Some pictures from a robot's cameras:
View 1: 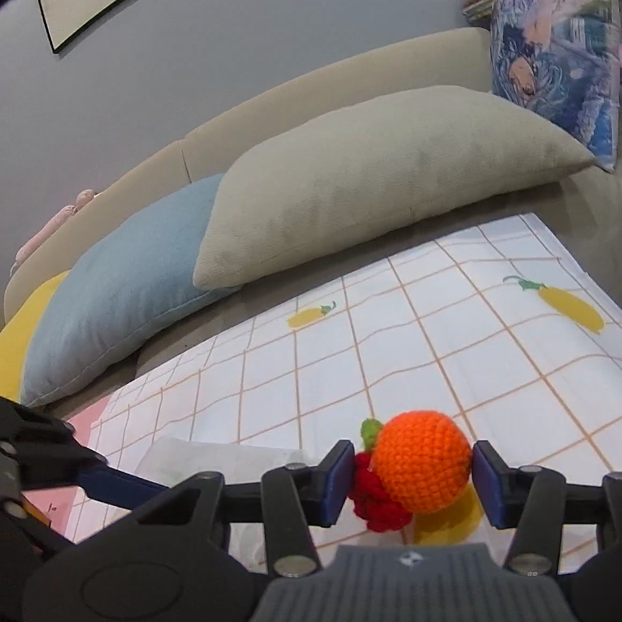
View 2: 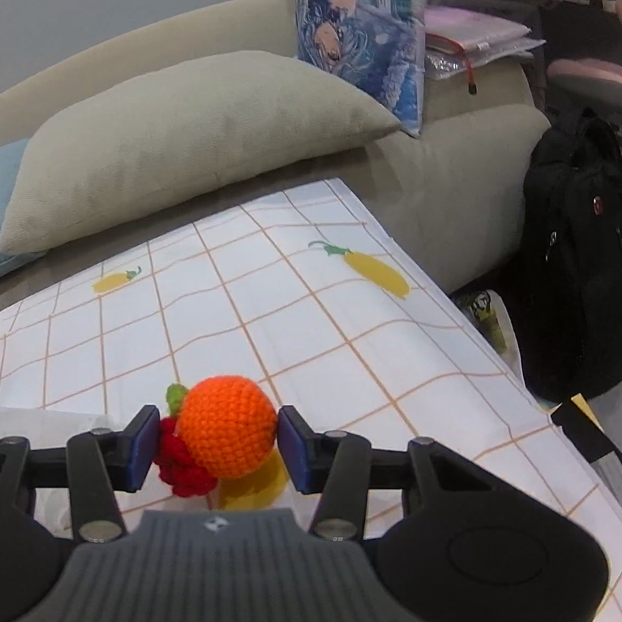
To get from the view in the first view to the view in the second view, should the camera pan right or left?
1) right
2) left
1)

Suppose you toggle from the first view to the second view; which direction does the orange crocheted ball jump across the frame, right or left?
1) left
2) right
1)

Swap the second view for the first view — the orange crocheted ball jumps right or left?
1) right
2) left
1)

